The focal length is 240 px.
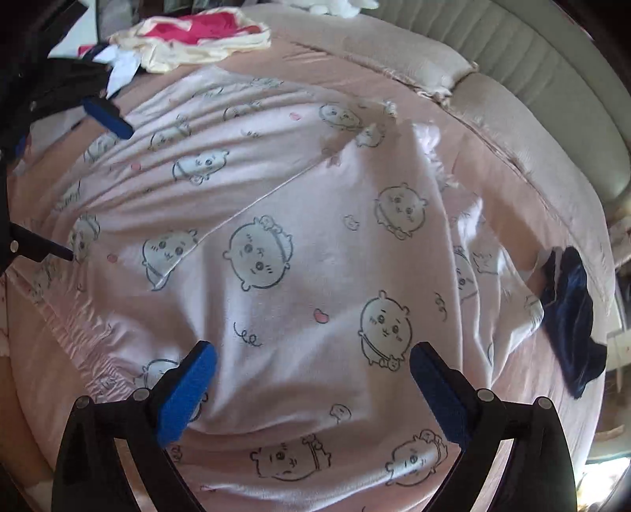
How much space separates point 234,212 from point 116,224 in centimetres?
11.2

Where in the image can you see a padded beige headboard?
[552, 79]

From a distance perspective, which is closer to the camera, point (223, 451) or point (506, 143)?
point (223, 451)

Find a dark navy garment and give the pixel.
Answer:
(571, 315)

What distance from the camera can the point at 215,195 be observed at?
0.181m

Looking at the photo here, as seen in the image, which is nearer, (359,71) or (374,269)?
(374,269)

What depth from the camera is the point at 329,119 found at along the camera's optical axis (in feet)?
0.808

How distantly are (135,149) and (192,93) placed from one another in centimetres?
12.6

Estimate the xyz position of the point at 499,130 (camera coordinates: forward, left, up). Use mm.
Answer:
(310, -357, 276)

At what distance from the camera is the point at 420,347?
0.319 ft

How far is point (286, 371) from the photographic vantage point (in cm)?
14.3

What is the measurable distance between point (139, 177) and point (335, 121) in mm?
222

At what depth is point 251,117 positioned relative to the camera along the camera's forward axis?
0.727 ft

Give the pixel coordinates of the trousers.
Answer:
(315, 236)

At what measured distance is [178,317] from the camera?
138 mm

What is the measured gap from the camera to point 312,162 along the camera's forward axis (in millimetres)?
213

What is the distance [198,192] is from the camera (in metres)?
0.181

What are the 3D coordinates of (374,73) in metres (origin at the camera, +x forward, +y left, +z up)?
(0.344, -0.115, 0.388)

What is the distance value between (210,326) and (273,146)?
17.6 centimetres

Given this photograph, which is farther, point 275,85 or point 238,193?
point 275,85
